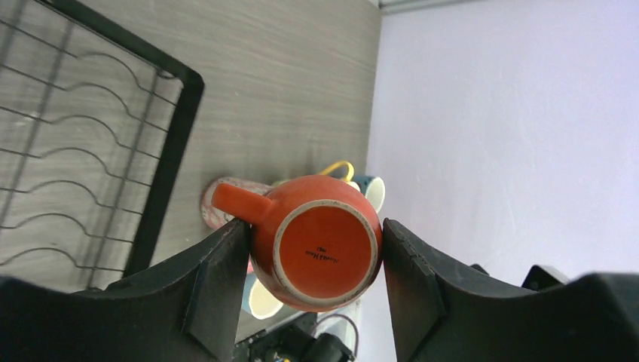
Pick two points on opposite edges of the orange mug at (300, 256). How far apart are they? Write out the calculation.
True span ≈ 5.1 cm
Endpoints: (293, 179), (306, 310)
Span in pixels = √((306 − 293)² + (310 − 179)²) = 132 px
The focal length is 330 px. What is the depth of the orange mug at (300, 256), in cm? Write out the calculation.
Depth = focal length × true span / span in pixels = 330 × 5.1 / 132 = 12.7 cm
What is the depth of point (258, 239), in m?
0.129
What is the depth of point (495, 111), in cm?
69.5
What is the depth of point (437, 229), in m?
0.782
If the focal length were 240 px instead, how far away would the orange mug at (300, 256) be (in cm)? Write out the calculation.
Depth = focal length × true span / span in pixels = 240 × 5.1 / 132 = 9.3 cm
